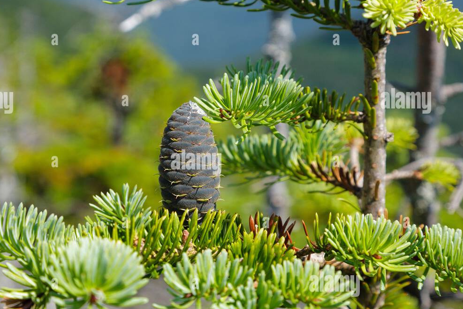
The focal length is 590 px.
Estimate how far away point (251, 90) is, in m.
0.272
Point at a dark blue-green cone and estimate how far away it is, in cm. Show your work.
Pixel: (189, 162)
Opposite edges: (187, 103), (198, 216)
Apparent span = √((198 − 187)² + (216 − 103)²) = 114 px
Physical span ≈ 5.7 cm
Depth = focal length × physical span / apparent span = 590 × 5.7 / 114 = 29.5 cm
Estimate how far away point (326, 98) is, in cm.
30.1
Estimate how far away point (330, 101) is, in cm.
30.2
